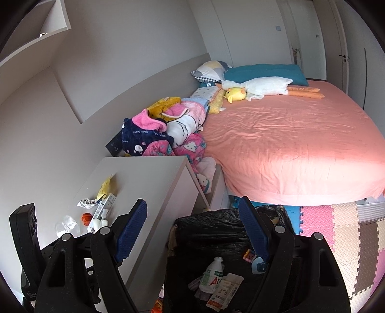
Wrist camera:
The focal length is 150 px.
the plush goose at (260, 86) camera depth	119.2 cm
camera-to-spot at (106, 230) distance	7.0 cm
est. distance the plush goose at (260, 86) to the bed at (301, 144)	80.6 cm
measured depth of the bed at (301, 144)	68.4 cm
